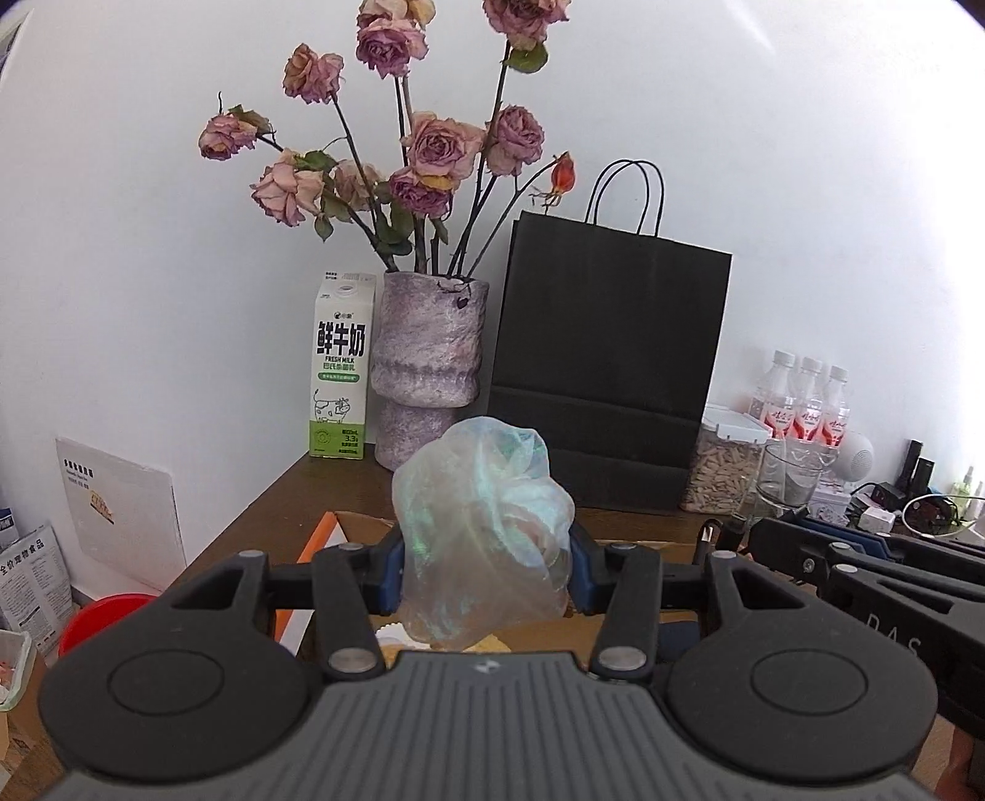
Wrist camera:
### From the camera's point of view, which is nearer: the milk carton @ (343, 307) or the iridescent plastic bag @ (484, 516)? Answer in JSON.
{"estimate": "iridescent plastic bag"}

### How far off is the iridescent plastic bag @ (484, 516) from the milk carton @ (343, 307)? I need it in cm. Answer in JSON.
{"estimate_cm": 46.4}

### Give me a length estimate for the milk carton @ (343, 307). I need it in cm. Answer in JSON.
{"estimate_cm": 23.1}

